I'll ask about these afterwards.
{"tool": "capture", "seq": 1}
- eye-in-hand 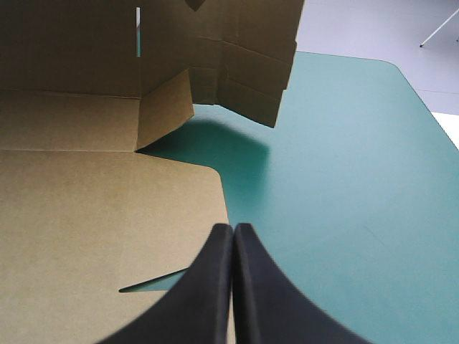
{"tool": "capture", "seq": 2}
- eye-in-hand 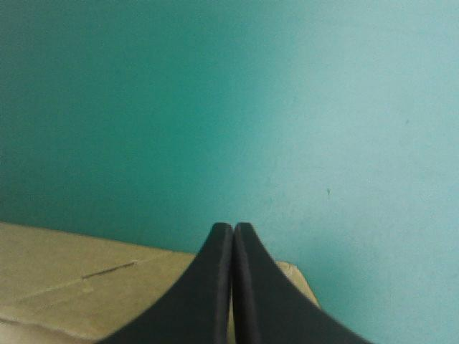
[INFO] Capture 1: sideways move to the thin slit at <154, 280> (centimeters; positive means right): -6.0
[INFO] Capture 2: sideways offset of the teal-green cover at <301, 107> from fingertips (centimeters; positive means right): 6.2
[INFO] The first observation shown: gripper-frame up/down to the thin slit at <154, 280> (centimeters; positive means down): 11.7
